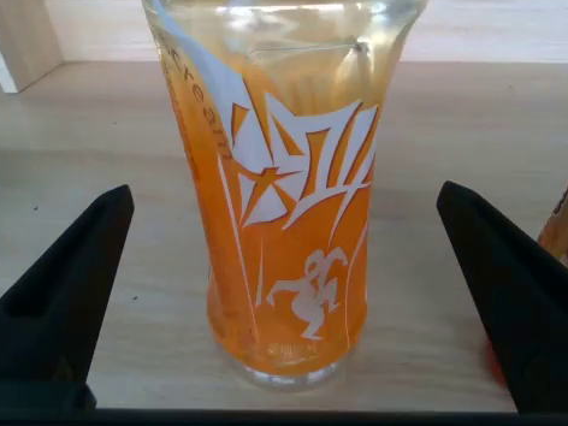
**Question:** Find the depth of point (453, 300).
**Answer:** By my estimate, point (453, 300) is 8.6 in from the camera.

**Question:** Which is closer to the camera if you compare point (373, 339) and point (10, 262)?
**Answer:** Of point (373, 339) and point (10, 262), nearest the camera position is point (373, 339).

**Question:** Distance, point (508, 160) to point (373, 339)?
**Answer:** The straight-line distance between point (508, 160) and point (373, 339) is 8.1 in.

**Question:** Give me the depth of point (10, 70).
**Answer:** The estimated depth of point (10, 70) from the camera is 17.2 in.

**Question:** How far off is point (558, 77) from whoever took this picture?
**Answer:** In this image, the depth of point (558, 77) is roughly 17.1 in.

**Question:** From the viewpoint of this shot, is point (137, 326) under 14 in away?
**Answer:** yes

